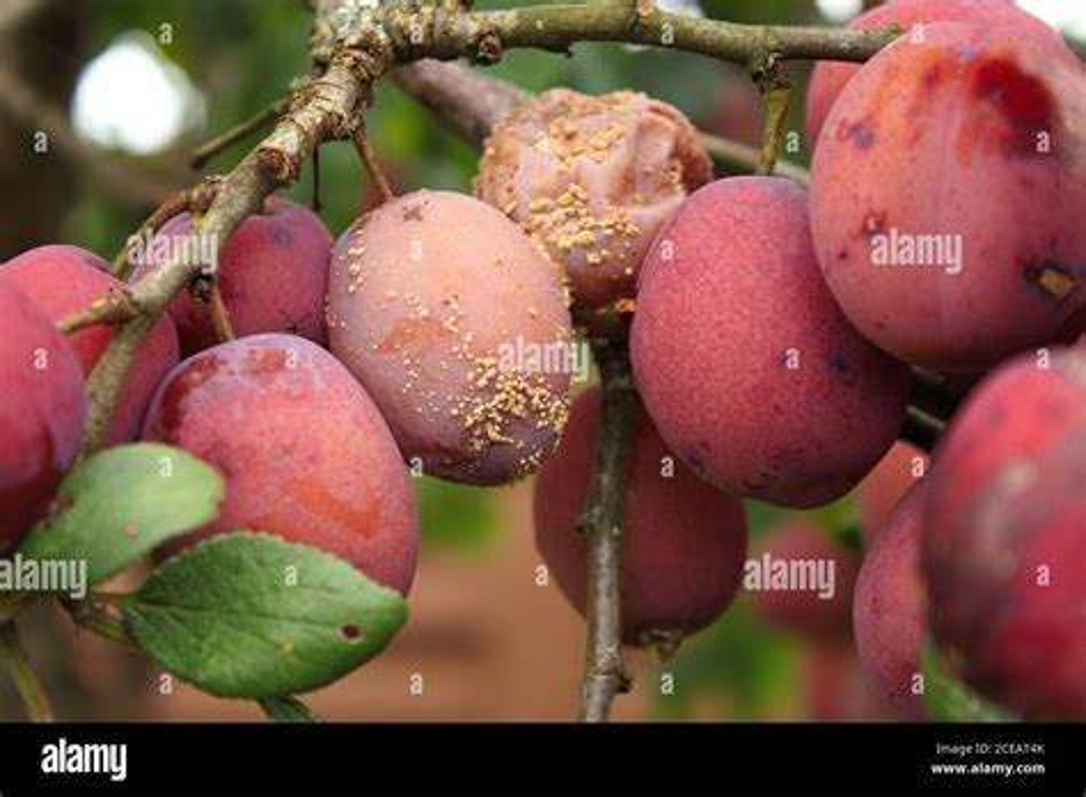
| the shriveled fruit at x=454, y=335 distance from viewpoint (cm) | 42 |
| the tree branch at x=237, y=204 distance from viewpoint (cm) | 40 |
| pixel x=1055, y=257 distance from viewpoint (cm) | 39 |
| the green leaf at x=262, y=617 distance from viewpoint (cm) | 37 |
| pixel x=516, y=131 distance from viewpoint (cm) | 48 |
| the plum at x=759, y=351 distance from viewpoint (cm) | 43 |
